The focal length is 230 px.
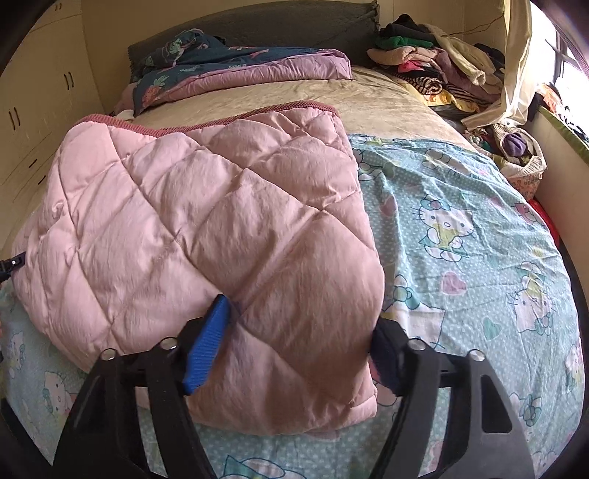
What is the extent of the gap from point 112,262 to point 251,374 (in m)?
0.118

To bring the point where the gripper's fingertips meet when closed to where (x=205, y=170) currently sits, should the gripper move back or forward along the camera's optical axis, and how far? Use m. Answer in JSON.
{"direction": "forward", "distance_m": 0.024}

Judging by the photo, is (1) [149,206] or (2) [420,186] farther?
(2) [420,186]

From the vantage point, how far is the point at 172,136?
0.183 meters

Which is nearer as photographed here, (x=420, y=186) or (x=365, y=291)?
(x=365, y=291)

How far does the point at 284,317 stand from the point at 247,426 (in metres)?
0.071

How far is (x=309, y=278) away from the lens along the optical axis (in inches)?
4.03

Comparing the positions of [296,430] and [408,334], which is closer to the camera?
[296,430]

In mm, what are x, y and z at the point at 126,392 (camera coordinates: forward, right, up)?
(50, -59, -54)

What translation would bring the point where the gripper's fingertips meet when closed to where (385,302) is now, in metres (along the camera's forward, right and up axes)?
(0.055, 0.081, -0.018)

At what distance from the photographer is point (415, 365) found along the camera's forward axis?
0.199 ft

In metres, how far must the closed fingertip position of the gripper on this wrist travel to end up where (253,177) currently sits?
0.085

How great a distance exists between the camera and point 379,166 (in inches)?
12.62

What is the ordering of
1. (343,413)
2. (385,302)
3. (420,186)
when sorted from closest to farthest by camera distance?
(343,413) → (385,302) → (420,186)

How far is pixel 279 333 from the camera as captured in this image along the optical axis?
9.9cm

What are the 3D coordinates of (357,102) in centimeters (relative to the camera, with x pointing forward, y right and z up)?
(57.6, 19.6, 42.6)

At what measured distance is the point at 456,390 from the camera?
2.07 inches

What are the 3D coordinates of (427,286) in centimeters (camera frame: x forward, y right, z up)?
(18.8, 13.0, -4.3)

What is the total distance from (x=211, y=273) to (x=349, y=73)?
1.136 meters

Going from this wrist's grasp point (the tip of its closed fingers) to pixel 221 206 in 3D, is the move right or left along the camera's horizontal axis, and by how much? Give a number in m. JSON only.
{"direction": "left", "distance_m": 0.046}

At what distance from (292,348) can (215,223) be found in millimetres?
82

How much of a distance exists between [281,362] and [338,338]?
0.030 metres

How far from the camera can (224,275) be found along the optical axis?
4.66 inches

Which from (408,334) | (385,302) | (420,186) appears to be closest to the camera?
(408,334)

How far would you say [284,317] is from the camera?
0.328 ft

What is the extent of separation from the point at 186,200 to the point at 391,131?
1.562ft

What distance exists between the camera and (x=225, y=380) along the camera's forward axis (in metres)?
0.095
